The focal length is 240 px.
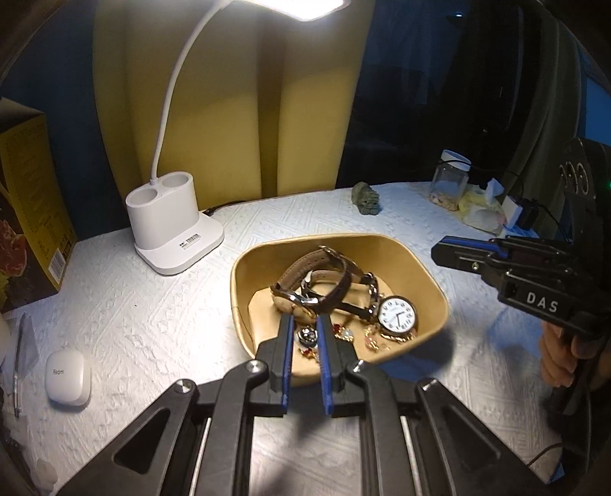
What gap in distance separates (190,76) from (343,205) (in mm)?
299

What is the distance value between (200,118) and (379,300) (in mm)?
294

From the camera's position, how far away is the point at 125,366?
0.145m

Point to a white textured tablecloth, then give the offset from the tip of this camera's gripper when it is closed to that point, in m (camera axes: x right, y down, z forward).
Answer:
[152, 305], offset (-0.149, 0.010, 0.066)

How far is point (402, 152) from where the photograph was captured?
683mm

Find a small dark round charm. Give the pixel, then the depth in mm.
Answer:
[307,336], 179 mm

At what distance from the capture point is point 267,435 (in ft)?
0.431

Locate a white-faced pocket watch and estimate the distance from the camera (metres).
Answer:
(397, 313), 0.199 metres

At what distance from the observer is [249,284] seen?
202mm

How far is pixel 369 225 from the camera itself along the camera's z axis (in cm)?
33.7

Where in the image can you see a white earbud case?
[67, 377]

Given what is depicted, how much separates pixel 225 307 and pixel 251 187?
0.214 meters

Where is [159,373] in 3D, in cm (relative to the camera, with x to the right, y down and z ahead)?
(-11.7, 9.3, 15.0)

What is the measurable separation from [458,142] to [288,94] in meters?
0.878

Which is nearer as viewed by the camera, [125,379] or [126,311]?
[125,379]

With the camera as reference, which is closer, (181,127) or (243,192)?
(181,127)

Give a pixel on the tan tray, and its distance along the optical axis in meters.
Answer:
(244, 267), 0.188 meters

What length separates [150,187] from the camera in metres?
0.224

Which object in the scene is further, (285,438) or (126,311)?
(126,311)

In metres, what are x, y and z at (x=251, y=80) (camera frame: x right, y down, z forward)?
(-0.065, -0.231, 0.232)

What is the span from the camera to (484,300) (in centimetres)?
24.3

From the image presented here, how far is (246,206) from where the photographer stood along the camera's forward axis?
34.4cm

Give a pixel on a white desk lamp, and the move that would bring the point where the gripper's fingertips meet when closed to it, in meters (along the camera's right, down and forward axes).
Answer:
(174, 225), offset (-0.151, -0.076, 0.117)
